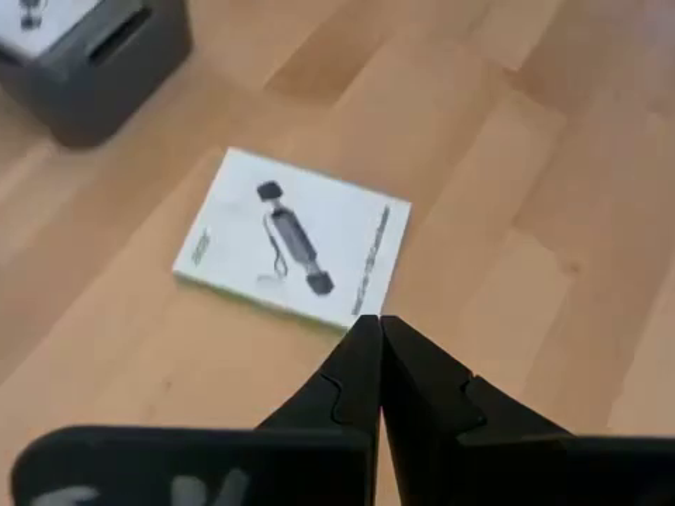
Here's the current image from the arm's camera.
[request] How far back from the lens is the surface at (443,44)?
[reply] 33.9 centimetres
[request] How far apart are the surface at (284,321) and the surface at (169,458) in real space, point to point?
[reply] 22.2 centimetres
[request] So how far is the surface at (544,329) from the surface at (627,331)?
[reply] 5.0 centimetres
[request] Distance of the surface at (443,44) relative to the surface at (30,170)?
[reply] 29.6 centimetres
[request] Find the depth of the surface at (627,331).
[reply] 26.9 centimetres
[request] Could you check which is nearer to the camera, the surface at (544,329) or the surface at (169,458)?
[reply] the surface at (169,458)
